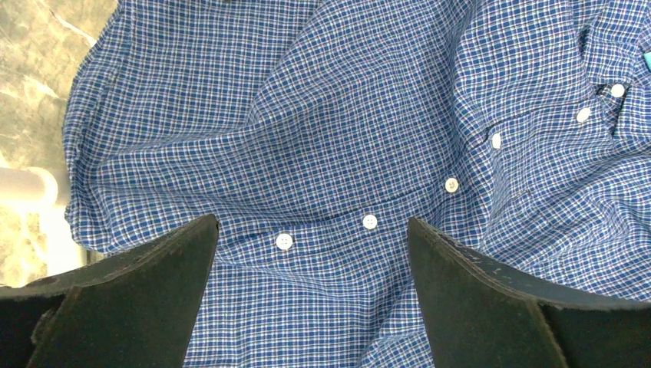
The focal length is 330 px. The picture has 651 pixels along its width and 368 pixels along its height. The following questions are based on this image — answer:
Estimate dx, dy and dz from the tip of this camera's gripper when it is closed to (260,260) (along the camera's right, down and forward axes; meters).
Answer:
(-0.044, 0.041, 0.111)

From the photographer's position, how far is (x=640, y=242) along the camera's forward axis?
0.30 metres

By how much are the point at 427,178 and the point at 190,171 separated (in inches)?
8.14

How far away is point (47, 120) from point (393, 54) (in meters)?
0.31

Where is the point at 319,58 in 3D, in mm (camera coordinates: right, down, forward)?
(-4, -110, 286)

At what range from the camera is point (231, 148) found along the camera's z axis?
0.879 feet

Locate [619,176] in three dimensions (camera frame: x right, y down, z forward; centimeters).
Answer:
(26.1, -0.8, 29.0)

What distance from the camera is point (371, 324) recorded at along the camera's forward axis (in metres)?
0.29

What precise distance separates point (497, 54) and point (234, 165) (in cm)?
23.5

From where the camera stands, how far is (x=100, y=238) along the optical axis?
0.24 m

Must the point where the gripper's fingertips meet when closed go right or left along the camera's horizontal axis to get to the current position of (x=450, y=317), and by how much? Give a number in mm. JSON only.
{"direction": "right", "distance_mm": 43}

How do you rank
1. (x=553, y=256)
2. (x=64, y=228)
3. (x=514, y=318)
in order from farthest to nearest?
(x=553, y=256)
(x=64, y=228)
(x=514, y=318)

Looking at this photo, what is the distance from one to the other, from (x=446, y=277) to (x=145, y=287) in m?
0.09

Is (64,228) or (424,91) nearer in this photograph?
(64,228)

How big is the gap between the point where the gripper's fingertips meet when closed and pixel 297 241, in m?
0.12

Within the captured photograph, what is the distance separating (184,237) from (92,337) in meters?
0.05

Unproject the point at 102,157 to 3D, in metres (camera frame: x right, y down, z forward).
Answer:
(-0.180, -0.023, 0.267)

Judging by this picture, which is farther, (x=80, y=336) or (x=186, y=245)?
(x=186, y=245)

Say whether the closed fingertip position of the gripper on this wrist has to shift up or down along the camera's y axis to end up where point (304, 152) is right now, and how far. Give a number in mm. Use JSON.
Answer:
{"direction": "up", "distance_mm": 46}

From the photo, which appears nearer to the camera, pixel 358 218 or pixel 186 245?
pixel 186 245

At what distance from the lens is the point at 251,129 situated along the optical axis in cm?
26.5

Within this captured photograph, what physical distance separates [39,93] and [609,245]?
0.52m

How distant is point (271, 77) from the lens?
274mm

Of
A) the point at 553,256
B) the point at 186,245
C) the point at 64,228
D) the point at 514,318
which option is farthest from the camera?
the point at 553,256

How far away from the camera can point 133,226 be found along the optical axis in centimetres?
23.5

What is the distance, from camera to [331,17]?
0.953 feet

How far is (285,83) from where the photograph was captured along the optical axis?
275 mm
